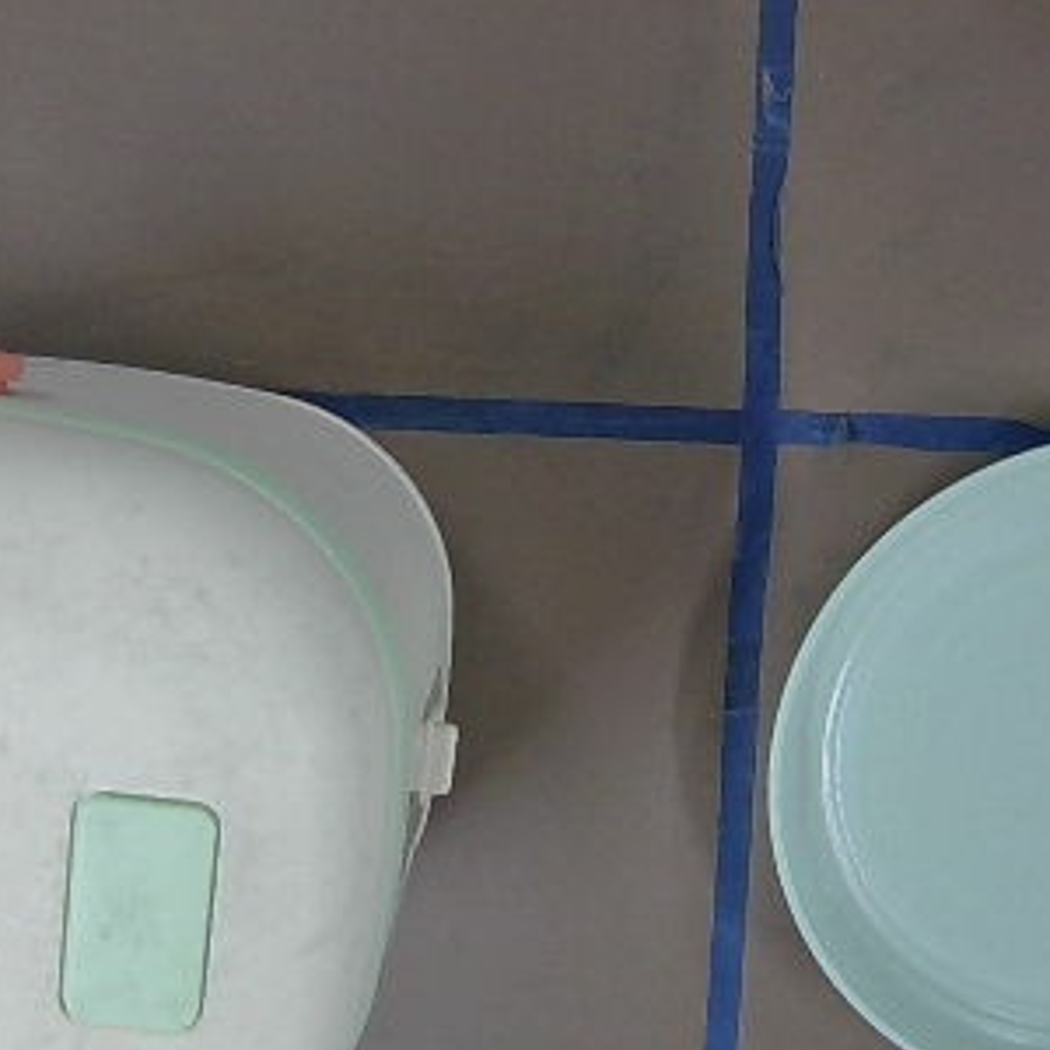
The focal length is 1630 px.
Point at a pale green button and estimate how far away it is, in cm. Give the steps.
Position in the image: (141, 855)
Opposite edges: (68, 906), (208, 919)
Size in pixels = √((208 − 68)² + (919 − 906)²) = 141 px
Actual size ≈ 2.5 cm
Depth = focal length × actual size ÷ size in pixels = 1630 × 2.5 ÷ 141 = 28.9 cm
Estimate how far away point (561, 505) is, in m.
0.476
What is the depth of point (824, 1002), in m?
0.505
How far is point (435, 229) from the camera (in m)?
0.461
